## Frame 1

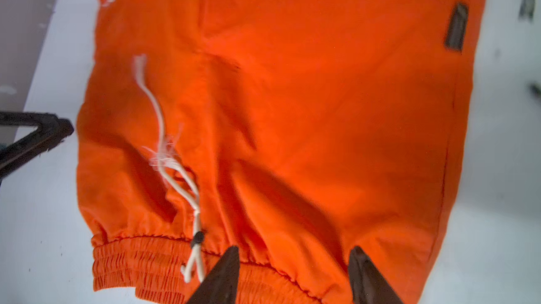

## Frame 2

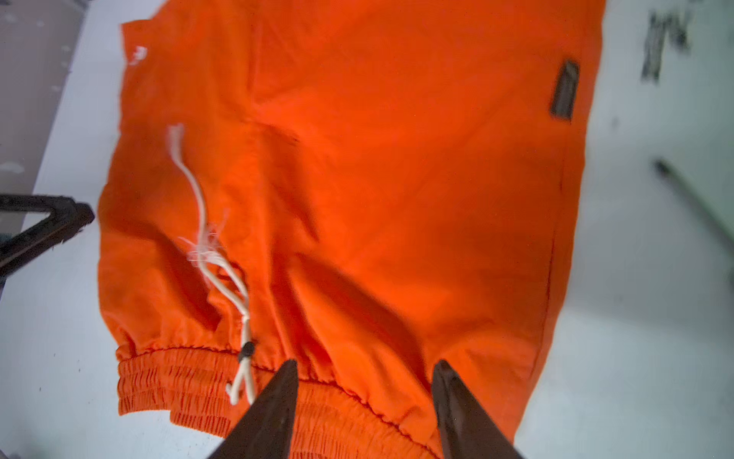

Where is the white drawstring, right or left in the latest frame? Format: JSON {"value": "left"}
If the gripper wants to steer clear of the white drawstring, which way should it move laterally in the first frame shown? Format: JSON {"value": "right"}
